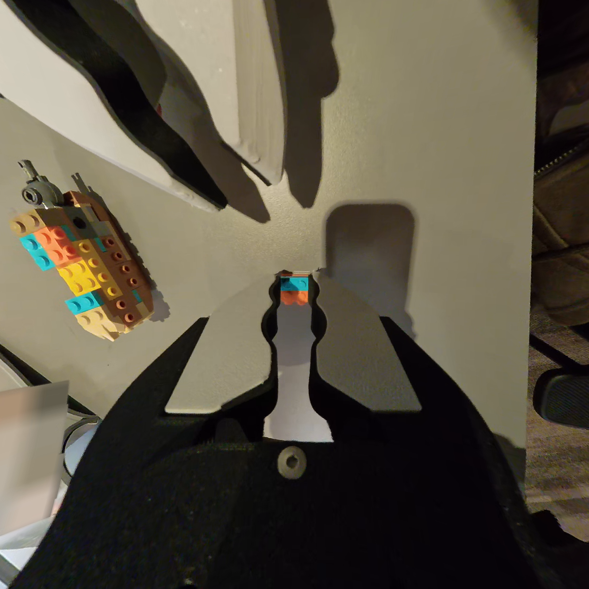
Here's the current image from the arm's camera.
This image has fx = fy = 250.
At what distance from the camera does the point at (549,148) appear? 0.155m
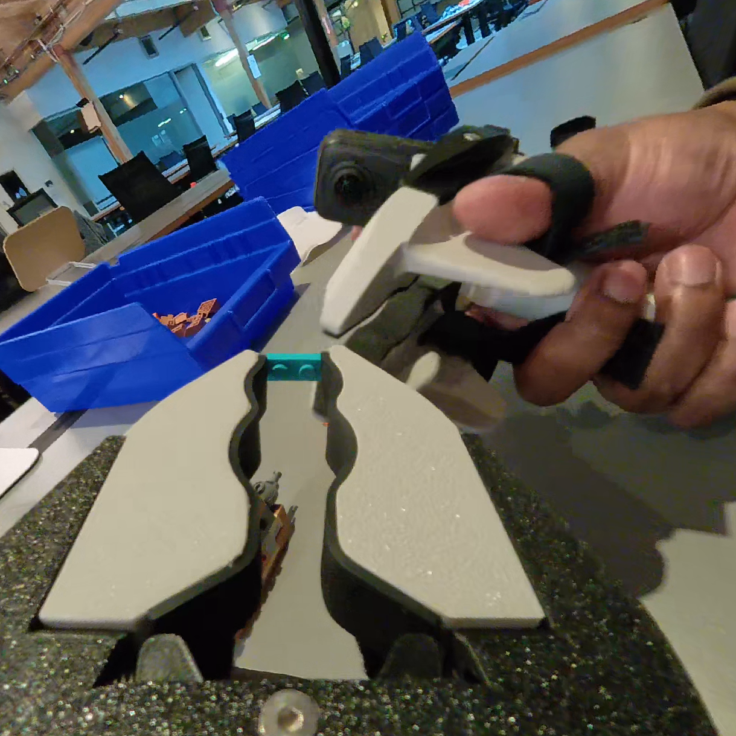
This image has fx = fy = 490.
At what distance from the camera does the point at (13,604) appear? 0.057m
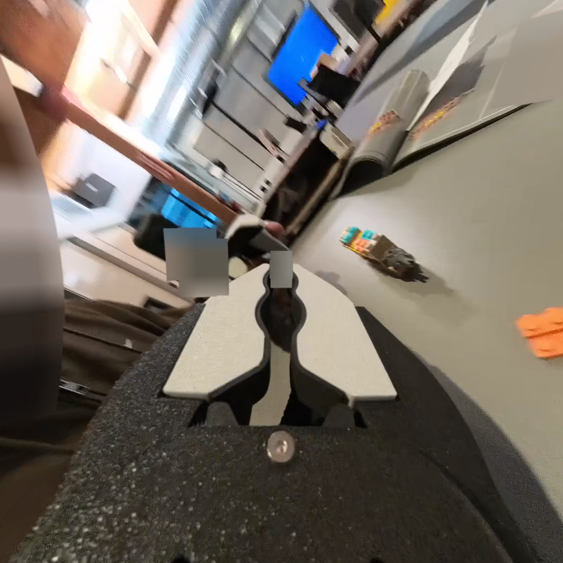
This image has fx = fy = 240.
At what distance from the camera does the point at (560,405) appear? 0.087m
